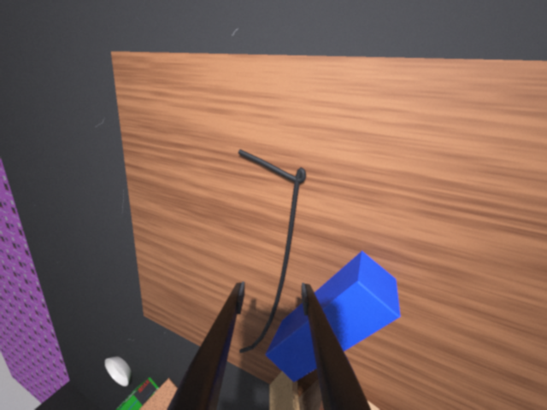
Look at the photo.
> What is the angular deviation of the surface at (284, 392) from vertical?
27 deg
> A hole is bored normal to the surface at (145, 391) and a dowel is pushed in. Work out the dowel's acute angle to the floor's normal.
90 deg
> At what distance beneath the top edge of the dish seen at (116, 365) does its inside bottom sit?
0.3 inches
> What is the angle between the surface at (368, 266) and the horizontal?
90 deg
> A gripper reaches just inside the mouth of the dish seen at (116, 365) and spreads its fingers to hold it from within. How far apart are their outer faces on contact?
2.0 inches
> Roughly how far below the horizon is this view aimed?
61 deg
